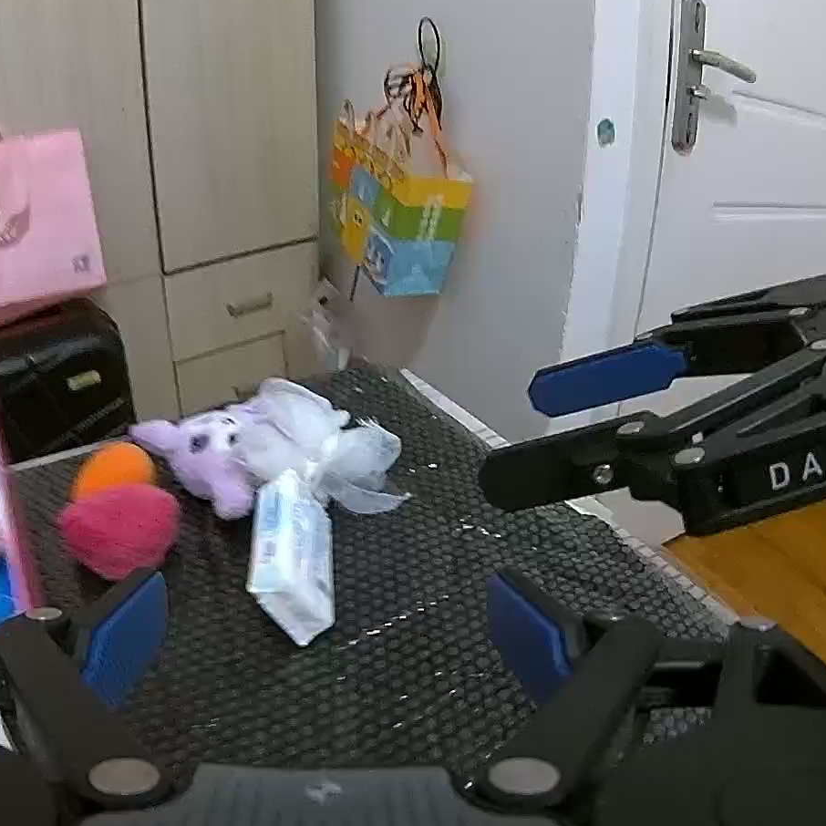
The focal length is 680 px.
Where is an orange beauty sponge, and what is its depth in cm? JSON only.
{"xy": [120, 464], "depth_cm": 39.1}
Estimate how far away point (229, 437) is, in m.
0.411
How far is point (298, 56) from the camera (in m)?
1.146
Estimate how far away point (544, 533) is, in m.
0.388
